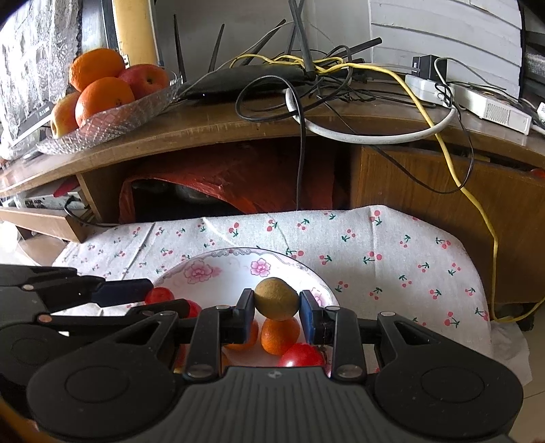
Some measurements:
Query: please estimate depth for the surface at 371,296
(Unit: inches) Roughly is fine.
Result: Approx. 8 inches
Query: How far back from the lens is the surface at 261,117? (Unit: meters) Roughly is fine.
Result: Approx. 0.23 meters
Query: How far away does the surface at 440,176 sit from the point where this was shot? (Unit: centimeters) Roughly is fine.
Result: Approx. 21 centimeters
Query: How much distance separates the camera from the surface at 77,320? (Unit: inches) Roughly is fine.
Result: Approx. 4 inches
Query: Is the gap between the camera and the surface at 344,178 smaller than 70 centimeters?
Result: Yes
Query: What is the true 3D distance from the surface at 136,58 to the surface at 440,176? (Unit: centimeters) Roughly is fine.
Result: Approx. 53 centimeters
